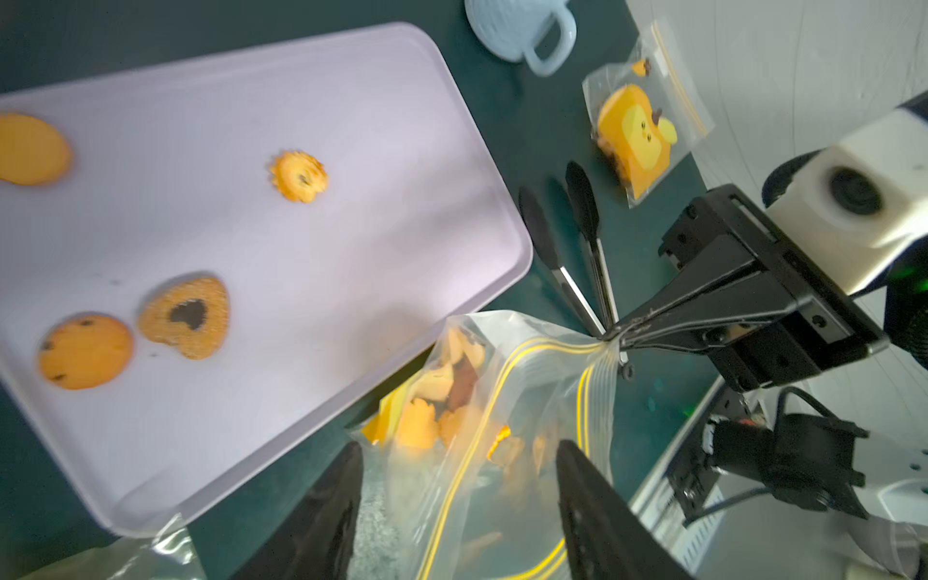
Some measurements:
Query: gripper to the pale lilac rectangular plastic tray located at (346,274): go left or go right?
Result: Left.
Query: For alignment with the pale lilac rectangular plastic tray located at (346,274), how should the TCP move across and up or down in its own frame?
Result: Left 95 millimetres, down 33 millimetres.
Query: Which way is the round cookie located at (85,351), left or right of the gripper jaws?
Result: Left.
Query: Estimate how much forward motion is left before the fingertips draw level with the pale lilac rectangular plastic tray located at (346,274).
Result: 186 millimetres.
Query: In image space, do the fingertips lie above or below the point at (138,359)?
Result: Below.
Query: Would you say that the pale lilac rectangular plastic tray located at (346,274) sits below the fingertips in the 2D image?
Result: Nope.
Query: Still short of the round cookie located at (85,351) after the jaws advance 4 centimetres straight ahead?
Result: Yep.
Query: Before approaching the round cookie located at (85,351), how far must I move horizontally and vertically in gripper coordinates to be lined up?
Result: Left 230 millimetres, down 39 millimetres.
